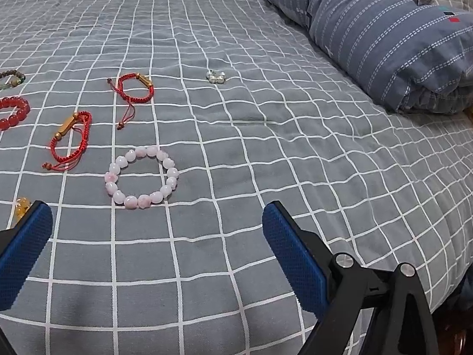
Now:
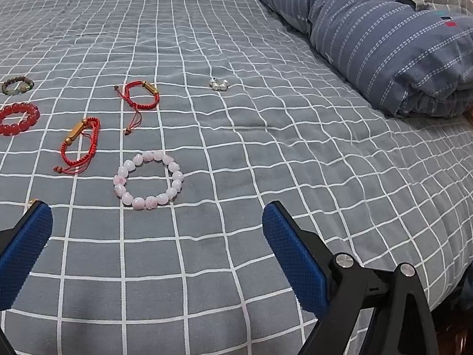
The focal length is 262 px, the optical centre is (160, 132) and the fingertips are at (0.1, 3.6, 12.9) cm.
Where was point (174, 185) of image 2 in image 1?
[168, 182]
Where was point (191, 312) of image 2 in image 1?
[186, 318]
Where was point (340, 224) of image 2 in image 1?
[343, 223]
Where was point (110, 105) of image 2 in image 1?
[102, 99]
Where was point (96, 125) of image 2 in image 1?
[87, 119]
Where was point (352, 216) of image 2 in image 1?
[355, 215]
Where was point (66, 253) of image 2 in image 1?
[54, 255]
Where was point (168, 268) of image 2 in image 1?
[162, 271]
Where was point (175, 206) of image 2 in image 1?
[169, 204]
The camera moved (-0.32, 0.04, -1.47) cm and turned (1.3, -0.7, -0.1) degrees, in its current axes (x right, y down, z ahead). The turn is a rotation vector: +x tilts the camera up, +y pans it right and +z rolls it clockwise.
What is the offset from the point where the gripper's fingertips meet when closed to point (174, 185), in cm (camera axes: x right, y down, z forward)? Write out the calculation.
Same point in image 1: (168, 182)
Lens distortion: small
Without the rotation = (168, 182) rotated by (-1.3, 0.7, 0.1) degrees = (171, 188)
Parallax in x = 171 - 174 = -3 px, too small to triangulate
Depth by eye ≈ 25.8 cm
Right of the camera = (x - centre x) · depth / focal length = (174 - 160) · 25.8 / 262 = 1.4 cm
Down from the camera = (y - centre y) · depth / focal length = (185 - 132) · 25.8 / 262 = 5.2 cm
From the fingertips = (right, down, depth) - fingertips = (1.4, 5.2, 25.8) - (0.1, 3.6, 12.9) = (1.3, 1.6, 12.9) cm
Between the fingers? no
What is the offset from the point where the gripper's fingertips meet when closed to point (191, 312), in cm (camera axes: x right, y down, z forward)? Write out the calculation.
Same point in image 1: (186, 318)
Lens distortion: too large to triangulate
Depth by eye ≈ 16.5 cm
Right of the camera ≈ 2.4 cm
Down from the camera ≈ 13.8 cm
From the fingertips = (right, down, depth) - fingertips = (2.4, 13.8, 16.5) - (0.1, 3.6, 12.9) = (2.3, 10.2, 3.6) cm
Between the fingers? no
